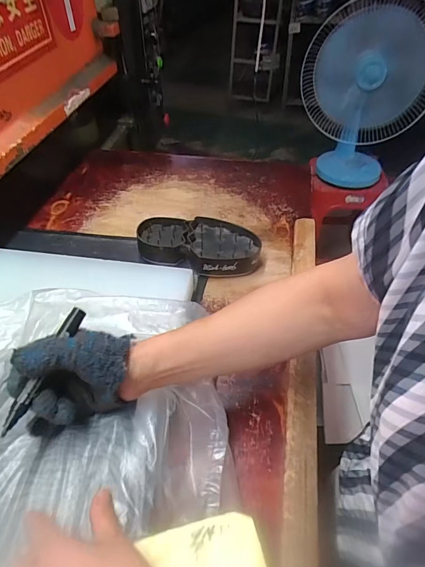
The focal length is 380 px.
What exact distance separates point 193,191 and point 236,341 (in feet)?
1.62

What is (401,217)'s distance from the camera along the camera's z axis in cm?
25.2

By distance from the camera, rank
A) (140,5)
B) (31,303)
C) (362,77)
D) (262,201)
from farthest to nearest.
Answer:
(362,77)
(140,5)
(262,201)
(31,303)

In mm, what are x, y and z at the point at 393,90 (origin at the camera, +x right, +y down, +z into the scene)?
(658, -699, 1362)

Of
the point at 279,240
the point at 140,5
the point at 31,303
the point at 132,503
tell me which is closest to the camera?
the point at 132,503

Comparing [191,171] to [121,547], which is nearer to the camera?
[121,547]

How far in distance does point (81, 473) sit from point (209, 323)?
179mm

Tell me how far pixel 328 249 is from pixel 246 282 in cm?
153.1

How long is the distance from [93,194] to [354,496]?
679 millimetres

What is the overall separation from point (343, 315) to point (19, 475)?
0.33 metres

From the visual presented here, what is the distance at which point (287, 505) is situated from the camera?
0.36 meters

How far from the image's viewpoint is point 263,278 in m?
0.59

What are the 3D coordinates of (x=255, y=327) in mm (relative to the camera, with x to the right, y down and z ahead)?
(41, 42, 361)

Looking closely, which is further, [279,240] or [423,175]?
[279,240]

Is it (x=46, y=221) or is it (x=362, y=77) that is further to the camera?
(x=362, y=77)

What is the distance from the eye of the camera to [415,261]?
0.780 ft

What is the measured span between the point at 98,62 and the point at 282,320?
865mm

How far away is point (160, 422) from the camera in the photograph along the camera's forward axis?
376mm

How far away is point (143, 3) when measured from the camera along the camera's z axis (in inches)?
40.74

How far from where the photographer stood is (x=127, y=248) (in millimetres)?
633

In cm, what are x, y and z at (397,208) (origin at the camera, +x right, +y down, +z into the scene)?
(12.4, -5.0, 25.2)

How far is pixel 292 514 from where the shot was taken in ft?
1.15

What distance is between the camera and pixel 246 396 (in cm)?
45.4
